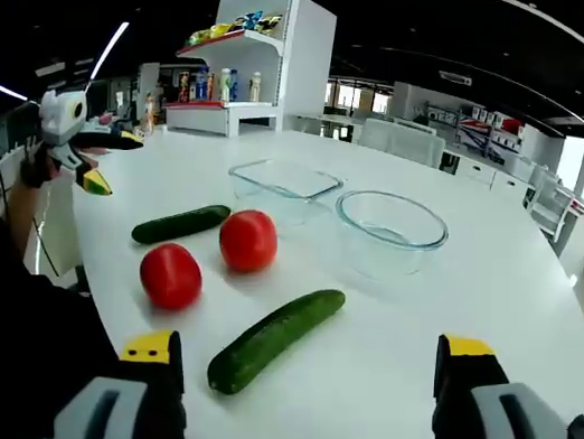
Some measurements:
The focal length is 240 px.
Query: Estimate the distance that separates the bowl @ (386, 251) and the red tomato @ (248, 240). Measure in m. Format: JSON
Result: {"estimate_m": 0.160}
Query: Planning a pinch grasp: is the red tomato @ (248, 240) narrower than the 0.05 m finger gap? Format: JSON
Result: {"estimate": false}
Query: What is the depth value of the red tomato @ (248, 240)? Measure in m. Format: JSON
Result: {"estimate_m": 0.254}
